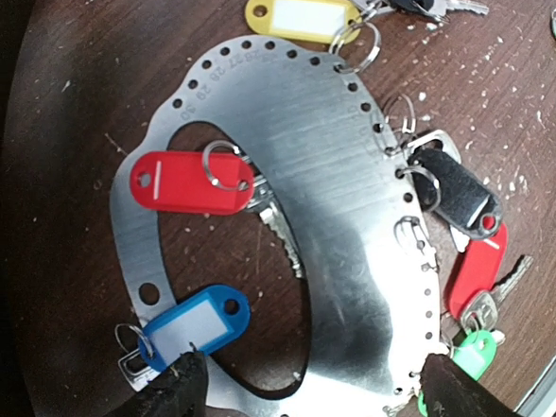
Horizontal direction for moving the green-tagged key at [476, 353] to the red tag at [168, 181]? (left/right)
Left
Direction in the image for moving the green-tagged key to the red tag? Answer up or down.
Up
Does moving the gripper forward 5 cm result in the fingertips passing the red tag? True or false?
True
